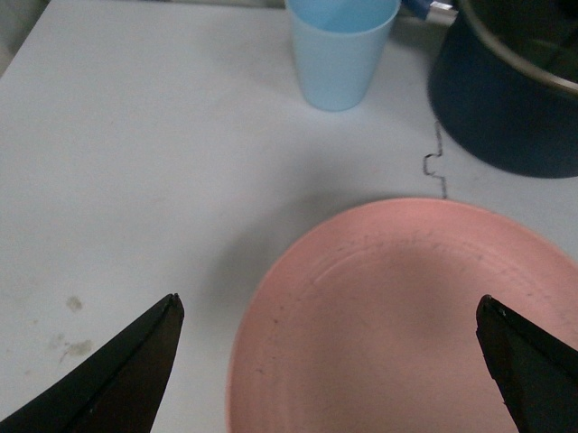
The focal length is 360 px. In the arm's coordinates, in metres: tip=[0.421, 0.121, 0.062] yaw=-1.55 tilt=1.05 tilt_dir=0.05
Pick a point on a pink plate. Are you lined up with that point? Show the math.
Pink plate: at (356, 340)
Where the gripper would land if it went straight down: (308, 367)
Offset right in the image ≈ 0.030 m
Offset up in the image ≈ 0.015 m
Image right, in the arm's axes = (cos(yaw), sin(yaw)) = (cos(-1.55), sin(-1.55)) = (0.021, -1.000)
Image up, in the arm's axes = (-sin(yaw), cos(yaw)) = (1.000, 0.021)
Move = offset right × image right + offset up × image up = 0.030 × (0.021, -1.000) + 0.015 × (1.000, 0.021) = (0.016, -0.030) m
New position = tip + move = (0.421, 0.121) + (0.016, -0.030) = (0.437, 0.091) m
Distance to move = √(0.016² + (-0.030)²) = 0.034 m
Lined up (within 0.02 m)? 0.034 ≥ 0.02, so no
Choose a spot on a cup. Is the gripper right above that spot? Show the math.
Cup: at (349, 22)
Where the gripper would land if it went straight down: (308, 367)
Offset right in the image ≈ 0.034 m
Offset up in the image ≈ 0.244 m
Image right, in the arm's axes = (cos(yaw), sin(yaw)) = (cos(-1.55), sin(-1.55)) = (0.021, -1.000)
Image up, in the arm's axes = (-sin(yaw), cos(yaw)) = (1.000, 0.021)
Move = offset right × image right + offset up × image up = 0.034 × (0.021, -1.000) + 0.244 × (1.000, 0.021) = (0.245, -0.029) m
New position = tip + move = (0.421, 0.121) + (0.245, -0.029) = (0.666, 0.092) m
Distance to move = √(0.245² + (-0.029)²) = 0.247 m
Lined up (within 0.02 m)? 0.247 ≥ 0.02, so no
